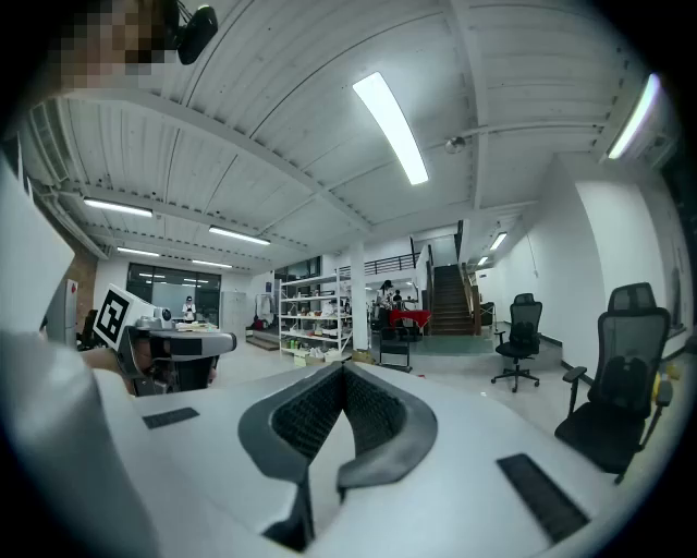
Operator: How do the spot at (248, 336) and the spot at (266, 195) compare, which is closer to the camera?
Robot: Looks like the spot at (266, 195).
Operator: Measure the spot at (272, 265) to the spot at (451, 358), straight line.
Robot: ~5.71 m
Operator: Which is closest to the camera between the spot at (439, 352) and the spot at (272, 265)?
Robot: The spot at (439, 352) is the nearer one.
